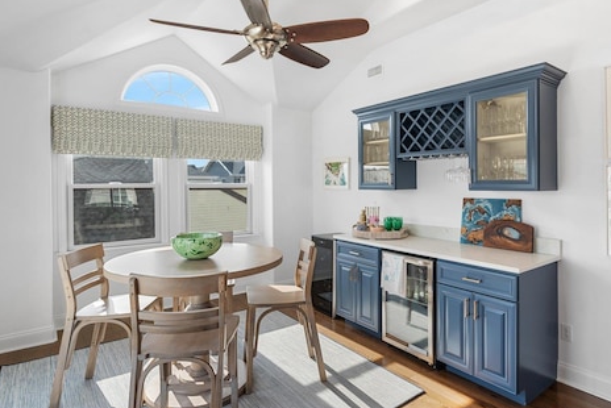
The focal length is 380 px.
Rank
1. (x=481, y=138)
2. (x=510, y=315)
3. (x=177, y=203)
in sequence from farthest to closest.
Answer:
(x=177, y=203), (x=481, y=138), (x=510, y=315)

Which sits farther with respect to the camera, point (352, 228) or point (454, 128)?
point (352, 228)

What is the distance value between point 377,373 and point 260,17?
8.31 ft

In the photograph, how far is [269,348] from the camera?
132 inches

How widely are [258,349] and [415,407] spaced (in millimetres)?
1413

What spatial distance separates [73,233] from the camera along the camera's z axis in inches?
164

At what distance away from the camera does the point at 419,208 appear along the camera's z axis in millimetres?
3657

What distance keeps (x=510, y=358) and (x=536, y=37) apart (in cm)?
227

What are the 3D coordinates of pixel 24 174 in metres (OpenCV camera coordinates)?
(-2.43, -0.27, 3.60)

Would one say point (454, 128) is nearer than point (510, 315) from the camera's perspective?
No

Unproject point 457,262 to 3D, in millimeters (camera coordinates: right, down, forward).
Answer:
(1090, 416, 2646)

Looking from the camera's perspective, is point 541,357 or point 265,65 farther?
point 265,65

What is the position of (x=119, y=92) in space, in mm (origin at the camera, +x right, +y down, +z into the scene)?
(-1956, -1194, 4230)

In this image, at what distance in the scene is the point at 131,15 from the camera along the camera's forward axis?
302 cm

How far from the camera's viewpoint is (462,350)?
262 cm

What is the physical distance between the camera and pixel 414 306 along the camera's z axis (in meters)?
3.05

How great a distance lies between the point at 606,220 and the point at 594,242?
0.57 feet

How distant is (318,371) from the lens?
2.92 meters

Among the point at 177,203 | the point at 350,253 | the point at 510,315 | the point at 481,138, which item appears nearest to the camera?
the point at 510,315

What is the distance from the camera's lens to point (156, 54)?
173 inches

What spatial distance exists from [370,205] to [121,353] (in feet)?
8.79

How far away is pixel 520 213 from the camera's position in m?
2.79

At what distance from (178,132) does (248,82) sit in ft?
3.32
